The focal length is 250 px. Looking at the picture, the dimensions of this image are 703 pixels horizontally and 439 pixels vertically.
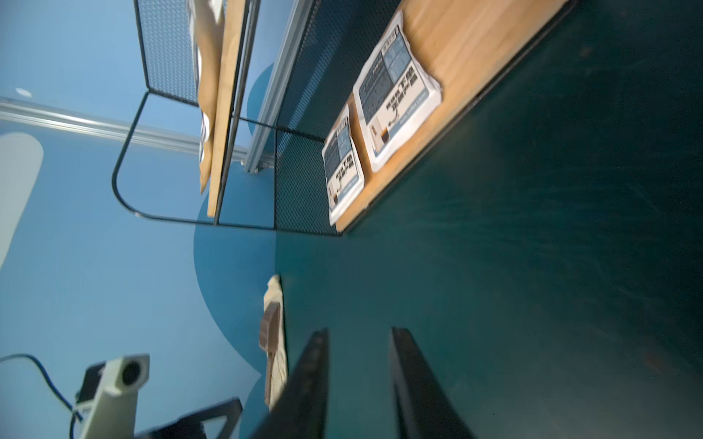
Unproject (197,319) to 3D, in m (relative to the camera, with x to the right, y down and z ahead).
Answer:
(-0.379, 0.253, 0.607)

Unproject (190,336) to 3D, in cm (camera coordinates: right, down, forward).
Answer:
(-38.5, 28.3, 59.0)

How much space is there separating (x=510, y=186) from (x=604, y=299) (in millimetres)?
71

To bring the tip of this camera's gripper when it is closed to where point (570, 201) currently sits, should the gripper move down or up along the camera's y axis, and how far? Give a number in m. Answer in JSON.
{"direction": "up", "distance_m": 0.055}

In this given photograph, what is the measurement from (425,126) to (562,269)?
13.3 cm

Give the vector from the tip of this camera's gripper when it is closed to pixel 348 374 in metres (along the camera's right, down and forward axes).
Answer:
(-0.008, 0.132, 0.198)

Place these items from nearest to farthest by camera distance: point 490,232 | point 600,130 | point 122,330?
point 600,130 → point 490,232 → point 122,330

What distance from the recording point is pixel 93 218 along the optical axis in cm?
57.3

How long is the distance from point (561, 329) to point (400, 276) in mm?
123

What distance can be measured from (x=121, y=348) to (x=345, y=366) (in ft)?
1.80

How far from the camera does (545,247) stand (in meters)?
0.14

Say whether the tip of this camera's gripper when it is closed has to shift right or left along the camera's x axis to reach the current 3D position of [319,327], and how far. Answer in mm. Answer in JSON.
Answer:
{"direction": "left", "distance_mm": 55}

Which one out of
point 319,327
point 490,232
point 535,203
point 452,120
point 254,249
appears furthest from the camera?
point 254,249

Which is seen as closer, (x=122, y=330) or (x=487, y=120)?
(x=487, y=120)

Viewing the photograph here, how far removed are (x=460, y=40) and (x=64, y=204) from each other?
0.83 m

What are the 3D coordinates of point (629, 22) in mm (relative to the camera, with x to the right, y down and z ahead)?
(134, -84, 118)

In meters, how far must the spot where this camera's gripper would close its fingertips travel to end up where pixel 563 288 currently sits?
0.11

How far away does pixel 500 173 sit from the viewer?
0.16 meters

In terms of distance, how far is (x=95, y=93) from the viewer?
538 millimetres

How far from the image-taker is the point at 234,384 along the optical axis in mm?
599

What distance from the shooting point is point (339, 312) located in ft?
1.08

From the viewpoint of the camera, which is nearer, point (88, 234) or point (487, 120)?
point (487, 120)

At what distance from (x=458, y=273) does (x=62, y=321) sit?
759mm

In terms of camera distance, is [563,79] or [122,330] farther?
[122,330]

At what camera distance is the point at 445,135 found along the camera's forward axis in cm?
20.7

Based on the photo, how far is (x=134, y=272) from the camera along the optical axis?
22.73 inches

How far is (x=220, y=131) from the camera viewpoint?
16.4cm
